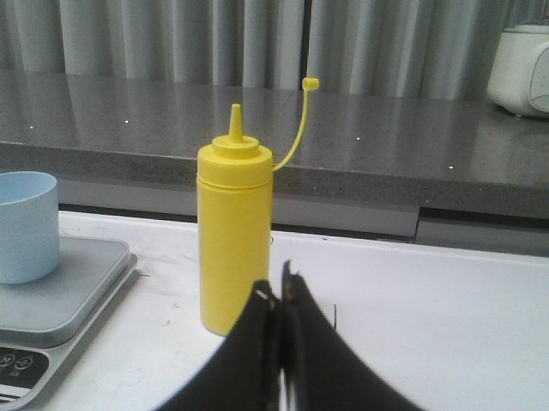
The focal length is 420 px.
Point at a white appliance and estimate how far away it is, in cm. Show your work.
Pixel: (521, 58)
Edge pixels: (517, 25), (517, 116)
Span in pixels = 116 - 25 = 91 px
Actual span ~ 18.2 cm
Depth = focal length * actual span / span in pixels = 420 * 18.2 / 91 = 84.0 cm
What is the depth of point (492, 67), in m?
0.95
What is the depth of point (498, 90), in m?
0.90
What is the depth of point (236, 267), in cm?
35.3
